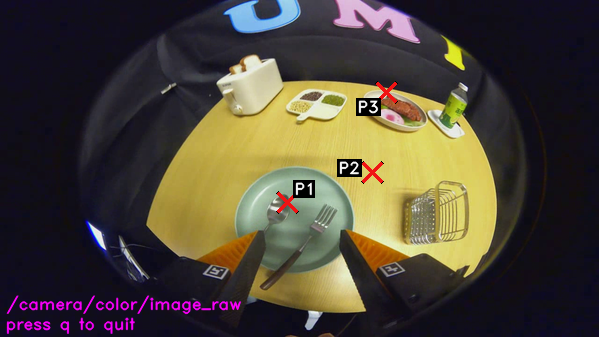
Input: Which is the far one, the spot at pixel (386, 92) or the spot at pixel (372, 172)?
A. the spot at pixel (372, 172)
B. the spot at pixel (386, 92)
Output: B.
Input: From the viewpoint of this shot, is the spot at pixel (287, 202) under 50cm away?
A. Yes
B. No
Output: A.
